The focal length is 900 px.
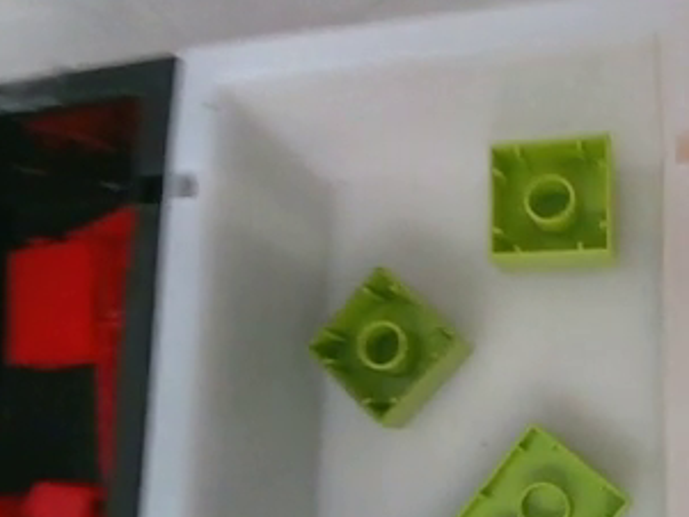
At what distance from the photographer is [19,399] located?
1.016 feet

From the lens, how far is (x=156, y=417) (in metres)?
0.201

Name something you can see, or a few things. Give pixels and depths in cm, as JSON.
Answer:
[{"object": "white plastic bin", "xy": [685, 442], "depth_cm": 16.2}]

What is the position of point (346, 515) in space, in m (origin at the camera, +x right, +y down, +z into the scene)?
(0.001, 0.075, 0.258)

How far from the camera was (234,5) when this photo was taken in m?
0.317

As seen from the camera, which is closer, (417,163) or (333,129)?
(333,129)

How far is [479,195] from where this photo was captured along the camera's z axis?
265 millimetres

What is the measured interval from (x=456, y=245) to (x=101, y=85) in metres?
0.108

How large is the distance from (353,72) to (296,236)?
0.201 ft

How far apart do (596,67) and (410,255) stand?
0.292 ft

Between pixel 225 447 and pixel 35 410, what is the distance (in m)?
0.121

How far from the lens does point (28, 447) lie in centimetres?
30.3

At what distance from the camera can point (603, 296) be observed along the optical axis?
248 millimetres

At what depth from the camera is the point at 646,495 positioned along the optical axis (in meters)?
0.232

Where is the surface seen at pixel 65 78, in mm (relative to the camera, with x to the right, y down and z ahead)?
(-72, -46, 233)

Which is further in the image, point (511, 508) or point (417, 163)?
point (417, 163)

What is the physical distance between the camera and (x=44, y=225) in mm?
320

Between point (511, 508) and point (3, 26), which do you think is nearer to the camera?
point (511, 508)
